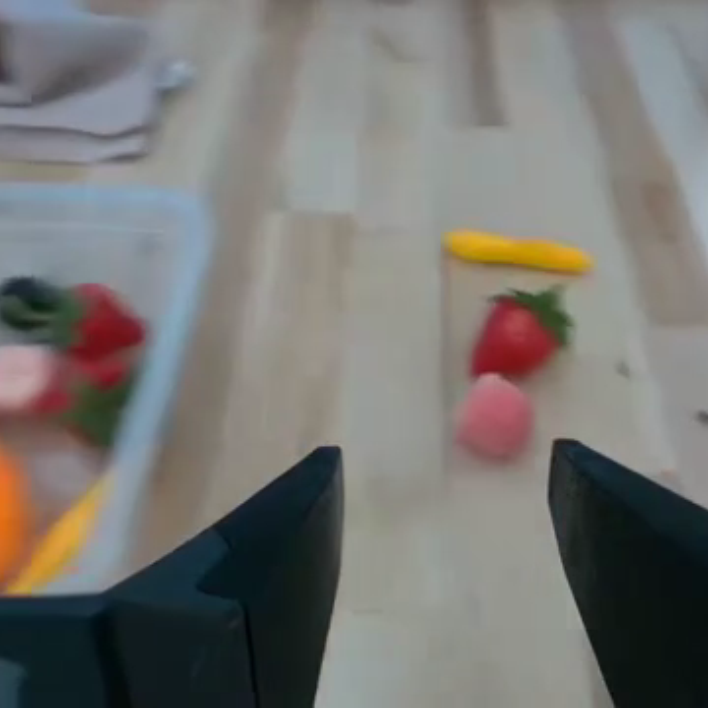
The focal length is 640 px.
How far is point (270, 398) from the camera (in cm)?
26.3
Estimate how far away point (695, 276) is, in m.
0.31
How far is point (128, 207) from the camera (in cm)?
25.9
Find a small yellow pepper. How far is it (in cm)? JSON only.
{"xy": [480, 246], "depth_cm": 30.5}
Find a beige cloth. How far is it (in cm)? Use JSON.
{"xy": [26, 79], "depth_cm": 35.0}
